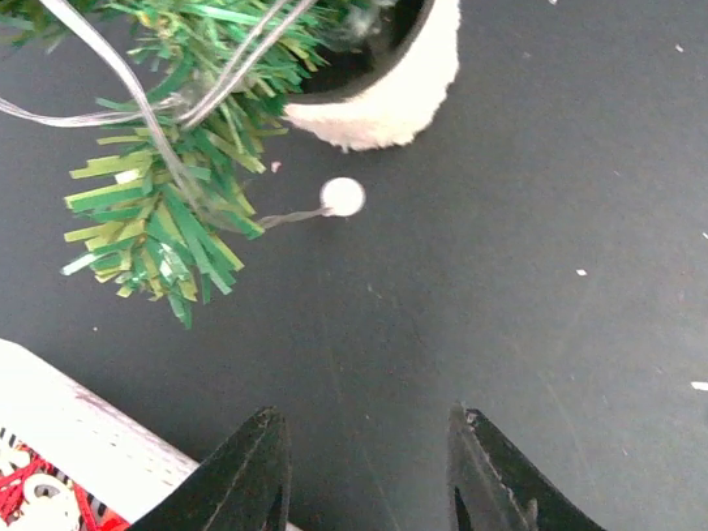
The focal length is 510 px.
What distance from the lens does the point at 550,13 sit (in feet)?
0.775

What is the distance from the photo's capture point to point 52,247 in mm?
322

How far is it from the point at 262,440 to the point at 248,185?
0.713 ft

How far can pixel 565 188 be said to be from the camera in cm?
22.4

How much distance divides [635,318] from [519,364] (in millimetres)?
51

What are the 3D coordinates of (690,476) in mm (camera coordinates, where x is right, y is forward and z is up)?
(130, 194, -82)

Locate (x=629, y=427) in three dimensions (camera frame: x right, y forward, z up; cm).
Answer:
(11.1, 20.3, -6.5)

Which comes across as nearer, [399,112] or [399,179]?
[399,112]

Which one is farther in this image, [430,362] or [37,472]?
[37,472]

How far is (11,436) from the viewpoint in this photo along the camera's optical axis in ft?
0.998

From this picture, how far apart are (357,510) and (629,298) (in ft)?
0.498

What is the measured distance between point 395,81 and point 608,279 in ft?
0.396

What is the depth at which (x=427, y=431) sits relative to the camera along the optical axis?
229 mm

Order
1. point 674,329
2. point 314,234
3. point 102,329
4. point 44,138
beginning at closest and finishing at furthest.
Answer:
point 674,329 < point 314,234 < point 102,329 < point 44,138

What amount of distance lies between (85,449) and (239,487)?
125mm

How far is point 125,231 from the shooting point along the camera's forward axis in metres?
0.114

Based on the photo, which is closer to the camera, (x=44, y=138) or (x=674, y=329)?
(x=674, y=329)

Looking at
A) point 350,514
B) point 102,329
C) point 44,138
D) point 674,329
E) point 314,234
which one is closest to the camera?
point 674,329

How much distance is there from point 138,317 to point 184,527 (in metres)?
0.258

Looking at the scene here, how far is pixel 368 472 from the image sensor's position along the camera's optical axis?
0.236 m

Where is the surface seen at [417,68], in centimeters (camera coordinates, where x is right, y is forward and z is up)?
(2.5, 19.6, 7.6)

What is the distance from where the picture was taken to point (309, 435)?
0.813 feet

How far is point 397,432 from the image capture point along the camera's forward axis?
0.234 m
